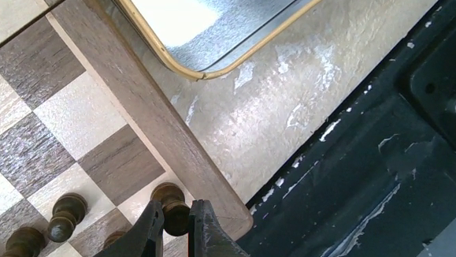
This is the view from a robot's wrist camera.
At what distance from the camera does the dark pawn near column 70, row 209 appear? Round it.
6in, roughly.

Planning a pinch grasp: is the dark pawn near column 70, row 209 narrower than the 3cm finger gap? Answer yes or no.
Yes

